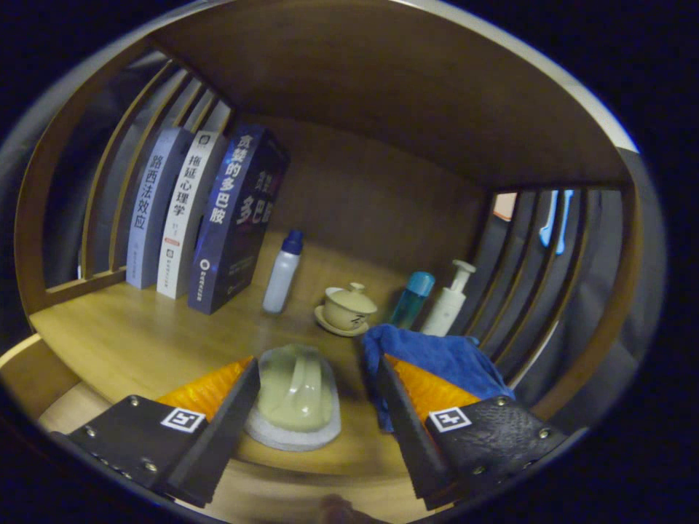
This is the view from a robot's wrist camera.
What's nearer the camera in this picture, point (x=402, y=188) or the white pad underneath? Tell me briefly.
Should be the white pad underneath.
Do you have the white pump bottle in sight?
Yes
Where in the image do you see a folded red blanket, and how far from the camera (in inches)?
This photo doesn't show any folded red blanket.
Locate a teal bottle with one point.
(x=412, y=298)
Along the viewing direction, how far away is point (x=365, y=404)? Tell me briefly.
The depth is 7.4 inches.
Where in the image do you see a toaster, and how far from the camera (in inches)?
I can't tell, because I don't see any toaster.
